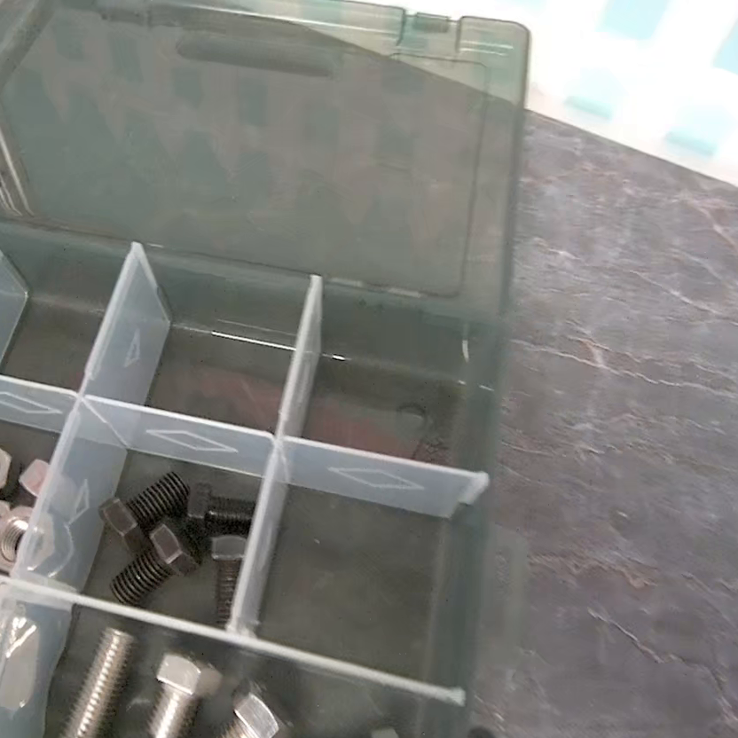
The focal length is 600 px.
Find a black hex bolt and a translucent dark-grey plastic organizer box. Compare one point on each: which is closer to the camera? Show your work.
Black hex bolt: at (174, 559), depth ≈ 22.4 cm
Translucent dark-grey plastic organizer box: at (274, 134), depth ≈ 32.5 cm
Compare the depths: 22.4 < 32.5
Closer: black hex bolt
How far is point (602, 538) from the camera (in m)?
0.248
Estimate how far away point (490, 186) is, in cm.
30.2
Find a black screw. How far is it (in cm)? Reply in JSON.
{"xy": [227, 544], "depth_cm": 22.4}
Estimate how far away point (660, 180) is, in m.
0.311
